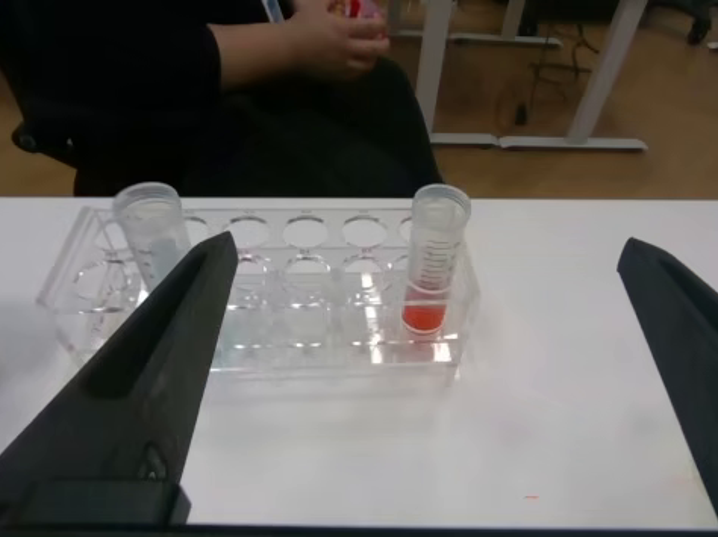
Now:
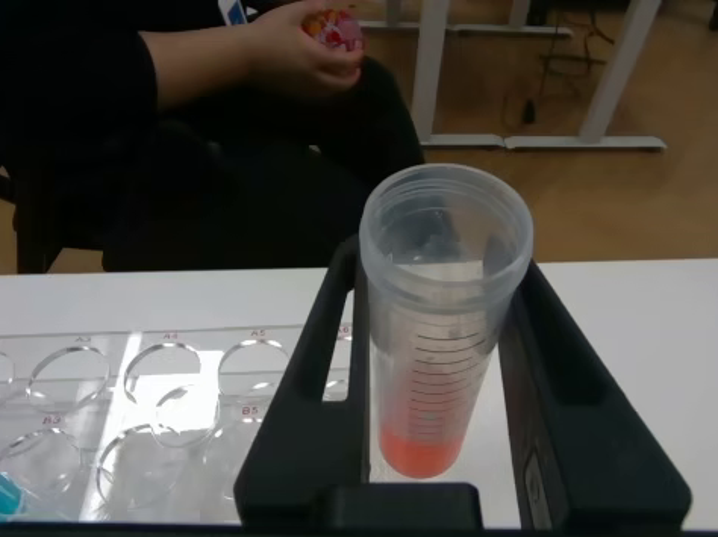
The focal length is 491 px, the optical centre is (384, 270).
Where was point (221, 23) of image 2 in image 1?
[266, 19]
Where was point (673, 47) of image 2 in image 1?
[655, 58]
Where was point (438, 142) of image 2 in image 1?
[439, 140]
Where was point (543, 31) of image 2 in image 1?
[534, 41]
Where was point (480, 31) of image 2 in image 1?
[475, 39]
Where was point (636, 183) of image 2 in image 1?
[620, 181]
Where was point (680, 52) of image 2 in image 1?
[662, 63]
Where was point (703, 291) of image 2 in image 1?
[662, 221]
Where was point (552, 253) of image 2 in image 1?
hidden
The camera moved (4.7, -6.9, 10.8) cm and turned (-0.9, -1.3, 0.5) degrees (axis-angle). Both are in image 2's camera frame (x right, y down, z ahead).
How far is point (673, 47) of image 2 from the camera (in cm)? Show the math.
Same point in image 1: (655, 58)
Lens distortion: small
Without the rotation = (655, 58) rotated by (0.9, 1.3, -0.5) degrees = (670, 44)
Parallax in x = 670 - 673 = -3 px, too small to triangulate
Depth ~ 231.5 cm
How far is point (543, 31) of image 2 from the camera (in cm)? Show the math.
Same point in image 1: (534, 41)
Lens distortion: small
Without the rotation = (534, 41) rotated by (0.9, 1.3, -0.5) degrees = (545, 28)
Parallax in y = 28 - 31 = -3 px, too small to triangulate
Depth ~ 233.6 cm
